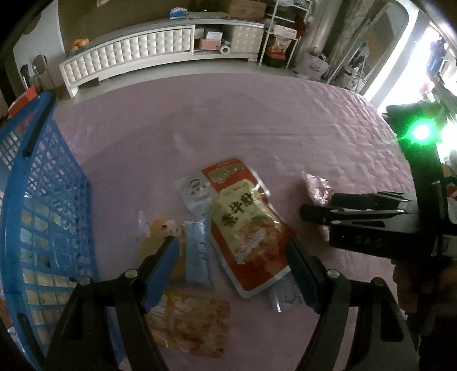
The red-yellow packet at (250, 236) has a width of 64 mm.
